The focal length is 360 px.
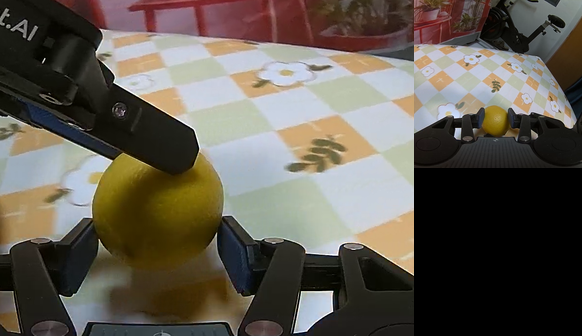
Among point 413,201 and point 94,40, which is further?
point 413,201

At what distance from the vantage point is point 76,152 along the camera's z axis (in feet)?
0.926

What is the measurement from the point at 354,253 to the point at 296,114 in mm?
206

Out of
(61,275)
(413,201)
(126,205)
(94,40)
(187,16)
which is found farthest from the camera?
(187,16)

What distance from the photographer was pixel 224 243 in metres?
0.128

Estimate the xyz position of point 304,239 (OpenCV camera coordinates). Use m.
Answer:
(0.053, 0.039, 0.188)

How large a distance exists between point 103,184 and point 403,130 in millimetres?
221

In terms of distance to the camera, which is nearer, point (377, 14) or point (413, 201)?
point (413, 201)

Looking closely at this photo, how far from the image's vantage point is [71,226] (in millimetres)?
219

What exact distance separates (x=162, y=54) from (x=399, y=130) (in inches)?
11.41

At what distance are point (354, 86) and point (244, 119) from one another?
11.1 centimetres

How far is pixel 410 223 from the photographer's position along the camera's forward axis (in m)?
0.180

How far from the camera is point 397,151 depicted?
0.227 meters

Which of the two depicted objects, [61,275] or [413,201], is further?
[413,201]

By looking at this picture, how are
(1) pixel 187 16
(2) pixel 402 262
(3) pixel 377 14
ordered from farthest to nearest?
(3) pixel 377 14 > (1) pixel 187 16 > (2) pixel 402 262

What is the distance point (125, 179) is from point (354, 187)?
0.148 m

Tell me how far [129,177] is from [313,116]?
19.5 cm

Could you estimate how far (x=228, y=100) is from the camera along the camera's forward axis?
314 millimetres

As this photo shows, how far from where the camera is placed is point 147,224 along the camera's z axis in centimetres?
12.2

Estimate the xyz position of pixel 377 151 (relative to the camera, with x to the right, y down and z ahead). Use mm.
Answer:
(118, -9, 232)

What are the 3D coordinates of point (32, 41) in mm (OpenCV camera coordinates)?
(-33, -24, 61)

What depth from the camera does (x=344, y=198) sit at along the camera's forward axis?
206 mm

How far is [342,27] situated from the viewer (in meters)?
0.936
